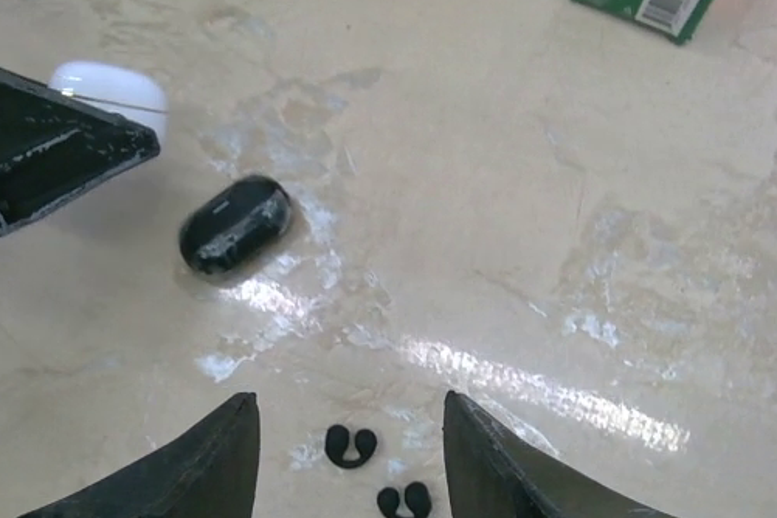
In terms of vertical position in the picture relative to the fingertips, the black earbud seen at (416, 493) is further down.
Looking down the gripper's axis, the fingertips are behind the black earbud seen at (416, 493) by 5.2 centimetres.
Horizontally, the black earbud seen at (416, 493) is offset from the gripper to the right.
